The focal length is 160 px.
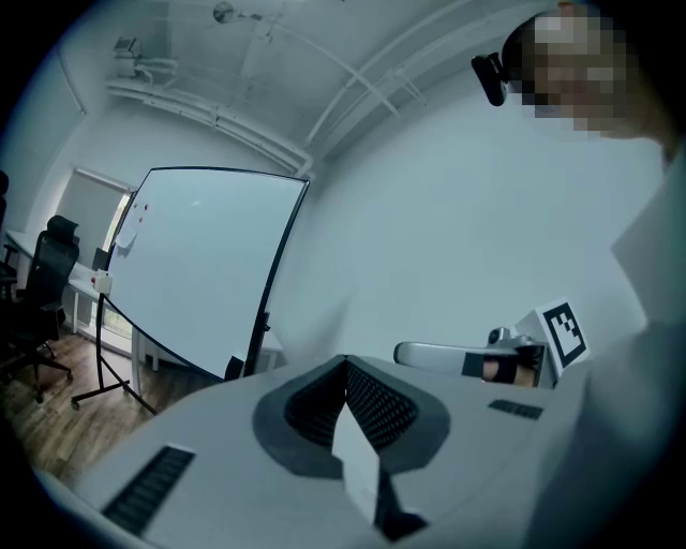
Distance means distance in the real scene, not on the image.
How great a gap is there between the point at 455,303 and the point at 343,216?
1091 mm

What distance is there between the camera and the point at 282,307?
5.875ft

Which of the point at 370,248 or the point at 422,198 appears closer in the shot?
the point at 422,198

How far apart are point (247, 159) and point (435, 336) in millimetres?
2408

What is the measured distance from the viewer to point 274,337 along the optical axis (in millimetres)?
1650

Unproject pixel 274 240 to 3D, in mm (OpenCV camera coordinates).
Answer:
(-258, -124, 566)

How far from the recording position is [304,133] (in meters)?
1.678

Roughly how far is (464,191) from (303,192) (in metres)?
0.707

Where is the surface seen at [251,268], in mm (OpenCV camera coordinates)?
(-342, -20, 546)

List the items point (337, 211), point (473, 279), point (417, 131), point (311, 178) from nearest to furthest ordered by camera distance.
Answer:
1. point (473, 279)
2. point (417, 131)
3. point (337, 211)
4. point (311, 178)

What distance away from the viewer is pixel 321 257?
1.408m

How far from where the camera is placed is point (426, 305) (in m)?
0.609

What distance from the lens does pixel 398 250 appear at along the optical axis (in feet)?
2.620

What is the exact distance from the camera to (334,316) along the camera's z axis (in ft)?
3.365

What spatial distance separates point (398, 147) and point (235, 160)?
5.776ft

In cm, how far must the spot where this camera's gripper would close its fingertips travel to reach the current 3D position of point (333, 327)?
93.7

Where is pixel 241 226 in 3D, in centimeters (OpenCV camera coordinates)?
(-40.4, -18.6, 56.1)

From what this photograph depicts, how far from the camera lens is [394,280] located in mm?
761

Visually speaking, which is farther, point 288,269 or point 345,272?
point 288,269

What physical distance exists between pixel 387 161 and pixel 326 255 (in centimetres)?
90.6

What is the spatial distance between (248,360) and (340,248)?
94.0 centimetres

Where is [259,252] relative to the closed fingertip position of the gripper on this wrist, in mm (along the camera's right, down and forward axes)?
(-321, -133, 446)

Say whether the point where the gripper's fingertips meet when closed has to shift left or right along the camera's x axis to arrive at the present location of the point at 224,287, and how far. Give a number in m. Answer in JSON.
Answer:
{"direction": "left", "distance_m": 0.459}

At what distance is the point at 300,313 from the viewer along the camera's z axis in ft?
4.582

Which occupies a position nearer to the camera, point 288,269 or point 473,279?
point 473,279

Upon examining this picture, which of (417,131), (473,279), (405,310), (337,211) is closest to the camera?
(473,279)

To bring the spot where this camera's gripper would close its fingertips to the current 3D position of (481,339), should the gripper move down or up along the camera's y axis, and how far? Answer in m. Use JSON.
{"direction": "down", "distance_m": 0.161}
